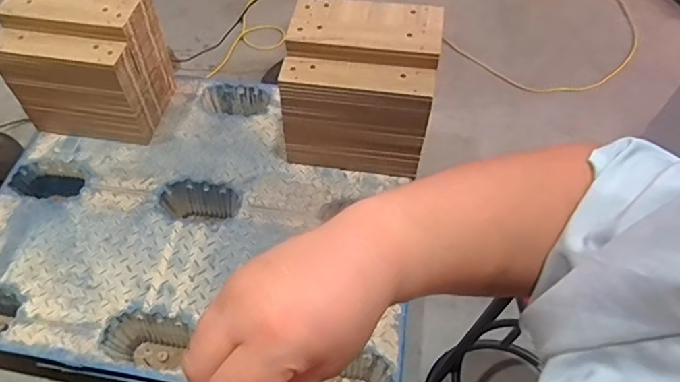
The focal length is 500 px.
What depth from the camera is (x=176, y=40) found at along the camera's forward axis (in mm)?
2034

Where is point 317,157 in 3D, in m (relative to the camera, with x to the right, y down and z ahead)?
(-0.068, -0.095, 1.436)

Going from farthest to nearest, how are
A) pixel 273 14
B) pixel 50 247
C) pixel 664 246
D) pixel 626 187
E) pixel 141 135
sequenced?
pixel 273 14 → pixel 141 135 → pixel 50 247 → pixel 626 187 → pixel 664 246

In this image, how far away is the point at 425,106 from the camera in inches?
48.18

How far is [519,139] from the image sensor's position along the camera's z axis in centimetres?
185.4

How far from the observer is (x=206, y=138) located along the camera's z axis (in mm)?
1515

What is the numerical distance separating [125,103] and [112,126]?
128 mm

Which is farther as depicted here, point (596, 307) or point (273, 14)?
point (273, 14)

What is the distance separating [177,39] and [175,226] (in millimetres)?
1034

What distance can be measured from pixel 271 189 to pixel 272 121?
0.862 ft

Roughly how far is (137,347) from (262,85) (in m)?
0.897

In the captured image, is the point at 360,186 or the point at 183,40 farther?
the point at 183,40

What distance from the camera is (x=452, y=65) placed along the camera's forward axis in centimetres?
189.4

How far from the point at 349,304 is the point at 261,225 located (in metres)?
1.106

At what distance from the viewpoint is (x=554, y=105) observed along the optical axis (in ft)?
5.900

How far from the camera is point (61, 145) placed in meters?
1.457

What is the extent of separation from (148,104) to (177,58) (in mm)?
629

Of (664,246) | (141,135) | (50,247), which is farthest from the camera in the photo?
(141,135)

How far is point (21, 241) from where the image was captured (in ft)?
4.185

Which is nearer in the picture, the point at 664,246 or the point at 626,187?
the point at 664,246

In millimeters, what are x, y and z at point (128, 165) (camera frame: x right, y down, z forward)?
(-628, -76, 1446)

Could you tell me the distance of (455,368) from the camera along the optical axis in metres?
1.077

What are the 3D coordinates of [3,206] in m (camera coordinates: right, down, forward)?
(-0.945, 0.042, 1.336)
